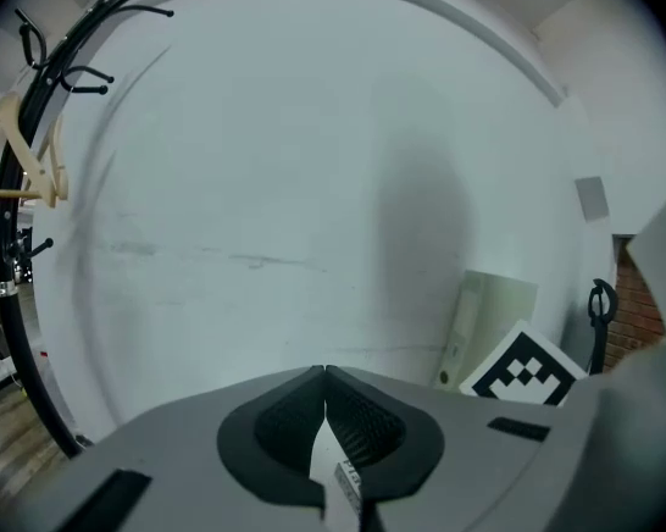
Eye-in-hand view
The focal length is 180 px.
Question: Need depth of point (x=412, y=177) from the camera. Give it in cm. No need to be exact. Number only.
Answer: 32

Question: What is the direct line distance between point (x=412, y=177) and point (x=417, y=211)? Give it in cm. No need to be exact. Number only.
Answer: 7

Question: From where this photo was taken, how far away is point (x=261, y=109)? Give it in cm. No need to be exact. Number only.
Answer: 27

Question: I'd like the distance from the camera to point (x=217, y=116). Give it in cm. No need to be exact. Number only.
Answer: 26

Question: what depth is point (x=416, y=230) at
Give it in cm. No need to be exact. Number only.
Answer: 33

